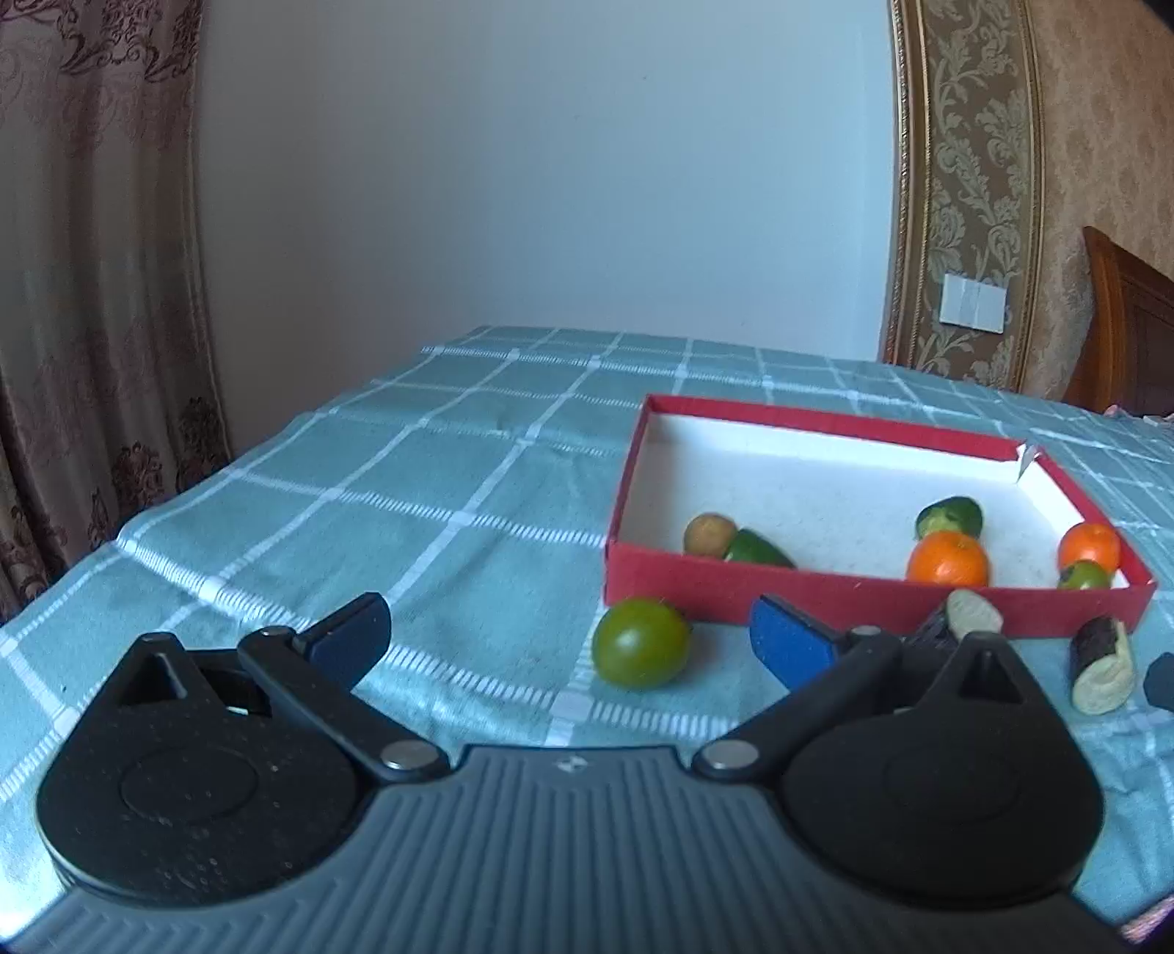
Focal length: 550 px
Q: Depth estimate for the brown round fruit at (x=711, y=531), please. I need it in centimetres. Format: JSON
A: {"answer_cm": 23.5}
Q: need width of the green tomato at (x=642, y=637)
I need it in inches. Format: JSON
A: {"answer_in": 1.3}
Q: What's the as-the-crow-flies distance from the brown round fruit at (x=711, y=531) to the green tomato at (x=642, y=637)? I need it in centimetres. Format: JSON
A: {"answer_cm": 7.5}
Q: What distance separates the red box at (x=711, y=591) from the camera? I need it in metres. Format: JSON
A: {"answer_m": 0.206}
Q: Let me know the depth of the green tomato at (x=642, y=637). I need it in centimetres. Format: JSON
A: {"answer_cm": 17.6}
